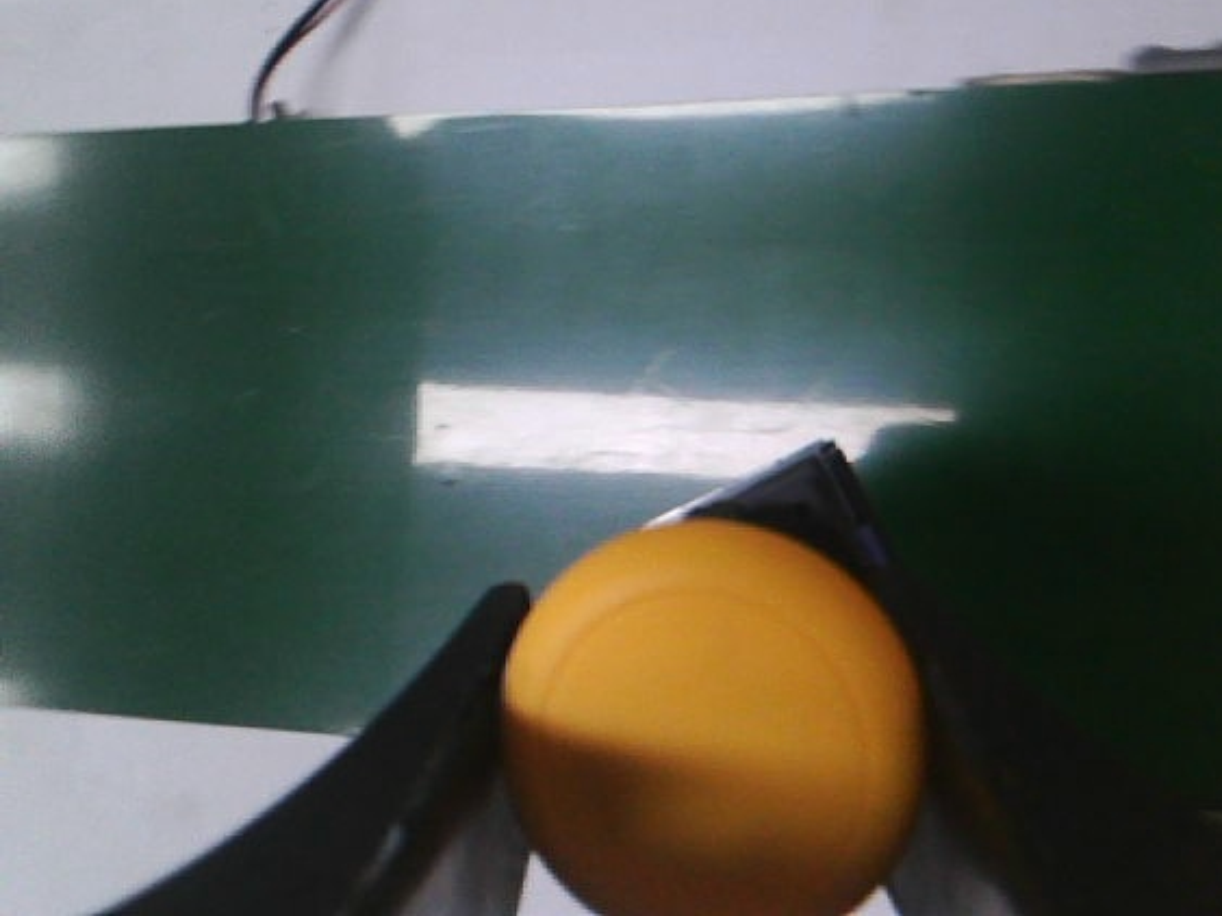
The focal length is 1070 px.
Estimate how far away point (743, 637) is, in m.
0.086
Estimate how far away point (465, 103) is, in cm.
33.7
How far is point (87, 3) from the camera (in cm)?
37.6
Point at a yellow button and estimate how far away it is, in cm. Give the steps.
Location: (717, 741)
Edge pixels: (504, 717), (921, 717)
Span in pixels = 921 - 504 = 417 px
Physical span ≈ 3.4 cm
Distance = focal length * physical span / span in pixels = 1070 * 3.4 / 417 = 8.7 cm
